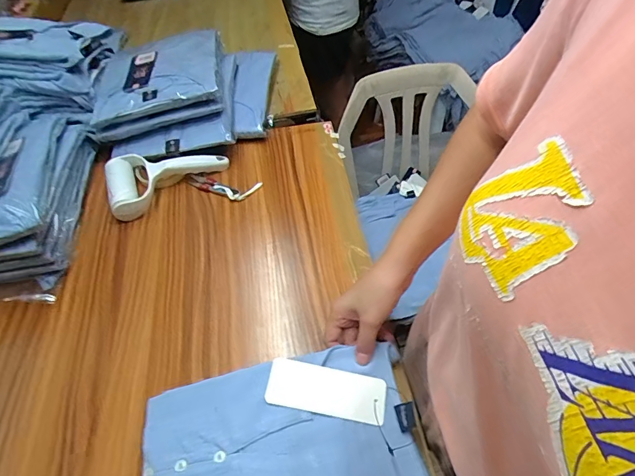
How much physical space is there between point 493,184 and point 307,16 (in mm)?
1251

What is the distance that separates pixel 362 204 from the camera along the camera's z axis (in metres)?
1.19

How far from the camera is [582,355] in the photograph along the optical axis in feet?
0.53

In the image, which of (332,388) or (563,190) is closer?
(563,190)

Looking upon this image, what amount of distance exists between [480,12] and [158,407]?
202.6cm

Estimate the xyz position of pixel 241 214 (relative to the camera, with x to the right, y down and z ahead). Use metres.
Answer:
(-0.119, -0.037, 0.623)

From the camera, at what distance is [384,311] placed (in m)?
0.41

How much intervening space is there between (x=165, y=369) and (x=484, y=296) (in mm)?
397

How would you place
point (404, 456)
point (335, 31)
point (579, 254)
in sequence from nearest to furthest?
point (579, 254) < point (404, 456) < point (335, 31)

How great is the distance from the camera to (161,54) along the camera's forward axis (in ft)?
2.38

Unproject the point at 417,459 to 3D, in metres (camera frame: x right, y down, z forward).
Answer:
(0.093, 0.206, 0.369)

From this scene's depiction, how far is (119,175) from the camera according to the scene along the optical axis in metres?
0.62

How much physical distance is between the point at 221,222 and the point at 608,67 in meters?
0.52

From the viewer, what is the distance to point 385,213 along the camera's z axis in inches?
45.93

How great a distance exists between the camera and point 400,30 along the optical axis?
1776mm

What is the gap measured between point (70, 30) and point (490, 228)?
0.79m

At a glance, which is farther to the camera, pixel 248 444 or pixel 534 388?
pixel 248 444

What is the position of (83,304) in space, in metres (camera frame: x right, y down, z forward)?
(-0.310, 0.089, 0.525)

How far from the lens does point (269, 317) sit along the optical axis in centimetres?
50.7

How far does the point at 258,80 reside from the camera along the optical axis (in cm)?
84.2

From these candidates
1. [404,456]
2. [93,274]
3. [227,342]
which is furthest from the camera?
[93,274]

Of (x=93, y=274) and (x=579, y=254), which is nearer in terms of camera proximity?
(x=579, y=254)

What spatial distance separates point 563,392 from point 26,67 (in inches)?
30.53
